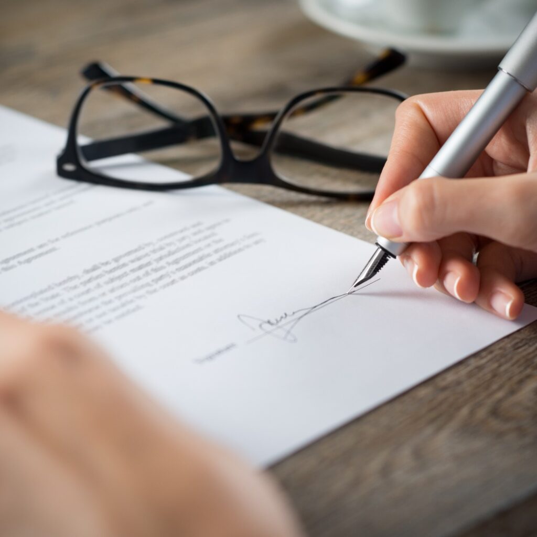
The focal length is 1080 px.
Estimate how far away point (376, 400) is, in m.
0.289
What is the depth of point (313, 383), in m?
0.292
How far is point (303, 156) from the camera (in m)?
0.423
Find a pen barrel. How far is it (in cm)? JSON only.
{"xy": [470, 137], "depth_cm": 32.4}
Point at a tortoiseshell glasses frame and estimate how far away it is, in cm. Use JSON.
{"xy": [223, 132], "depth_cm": 40.1}
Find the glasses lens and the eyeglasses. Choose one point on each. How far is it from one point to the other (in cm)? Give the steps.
Glasses lens: pixel (147, 134), depth ≈ 42.6 cm
Eyeglasses: pixel (231, 143), depth ≈ 44.1 cm
Offset in the image plane ≈ 3.3 cm
Depth offset = 44.1 − 42.6 = 1.5 cm
Distance = √(offset in the image plane² + depth offset²) = √(3.3² + 1.5²) = 3.6 cm
